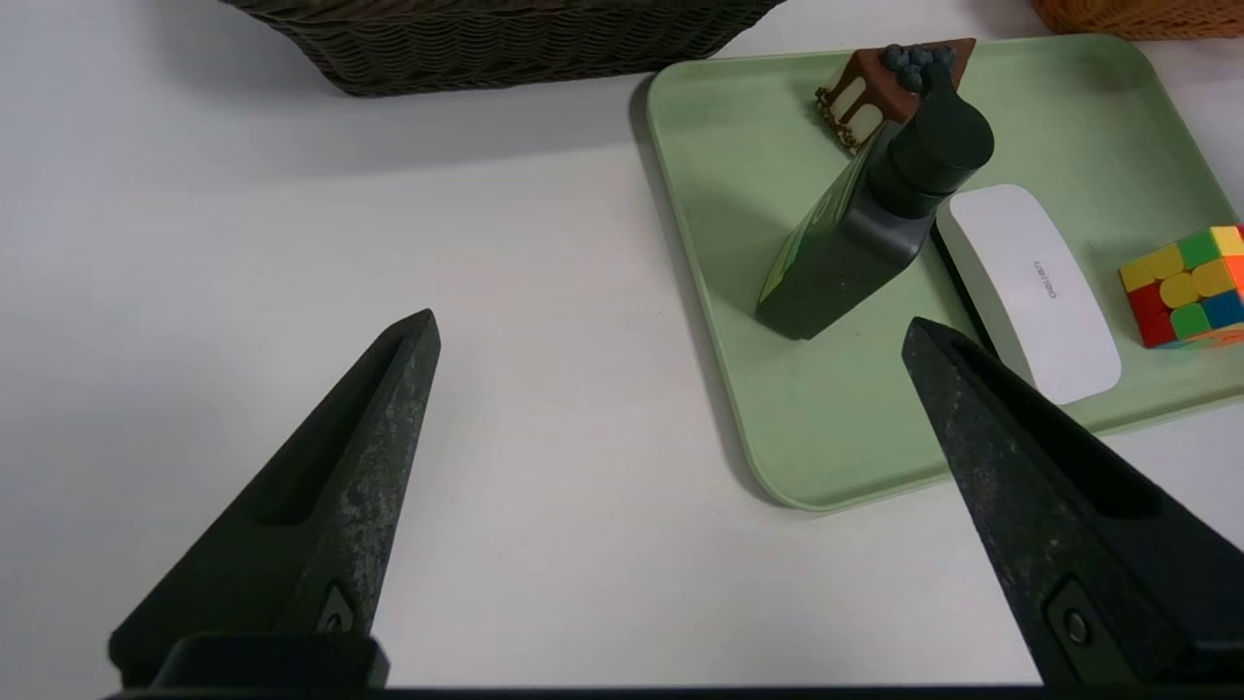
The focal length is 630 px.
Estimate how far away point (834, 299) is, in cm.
28.8
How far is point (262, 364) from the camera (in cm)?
29.2
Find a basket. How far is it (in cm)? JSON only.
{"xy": [391, 47], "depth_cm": 29.7}
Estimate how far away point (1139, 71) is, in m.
0.449
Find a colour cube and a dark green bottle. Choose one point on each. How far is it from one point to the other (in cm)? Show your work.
Colour cube: at (1186, 280), depth ≈ 35.4 cm
Dark green bottle: at (857, 239), depth ≈ 24.9 cm
Gap across the image ≈ 22.8 cm
Depth gap = 35.4 − 24.9 = 10.5 cm
Straight-line distance = √(gap across the image² + depth gap²) = √(22.8² + 10.5²) = 25.1 cm
